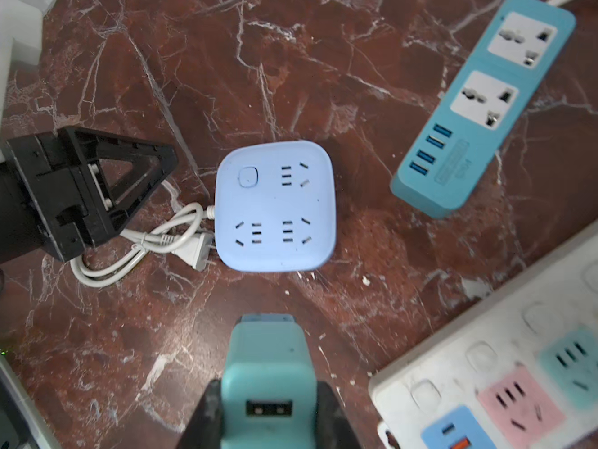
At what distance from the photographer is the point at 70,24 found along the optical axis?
0.342 metres

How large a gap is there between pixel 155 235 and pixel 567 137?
1.125ft

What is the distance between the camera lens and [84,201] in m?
0.162

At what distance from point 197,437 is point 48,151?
0.534 ft

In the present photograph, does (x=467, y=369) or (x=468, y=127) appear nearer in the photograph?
(x=467, y=369)

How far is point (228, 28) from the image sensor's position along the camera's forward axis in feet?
1.018

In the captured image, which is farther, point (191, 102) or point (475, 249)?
point (191, 102)

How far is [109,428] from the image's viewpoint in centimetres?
25.9

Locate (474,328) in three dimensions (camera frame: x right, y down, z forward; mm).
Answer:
(113, 64, 215)

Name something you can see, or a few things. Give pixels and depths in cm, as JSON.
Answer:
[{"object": "teal power strip", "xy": [484, 107], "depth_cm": 23.6}, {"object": "long white strip", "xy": [499, 327], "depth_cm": 21.3}, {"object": "teal plug", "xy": [267, 369], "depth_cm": 7.8}]

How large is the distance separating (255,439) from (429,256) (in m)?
0.213

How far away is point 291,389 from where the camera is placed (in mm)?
78

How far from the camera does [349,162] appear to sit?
27.3 centimetres

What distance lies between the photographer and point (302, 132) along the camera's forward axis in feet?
0.925

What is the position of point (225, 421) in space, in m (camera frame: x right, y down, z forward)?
(-0.018, 0.045, 0.074)

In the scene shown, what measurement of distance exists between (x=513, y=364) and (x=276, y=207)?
0.594ft

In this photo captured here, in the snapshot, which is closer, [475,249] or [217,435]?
[217,435]

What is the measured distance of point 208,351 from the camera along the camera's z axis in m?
0.260
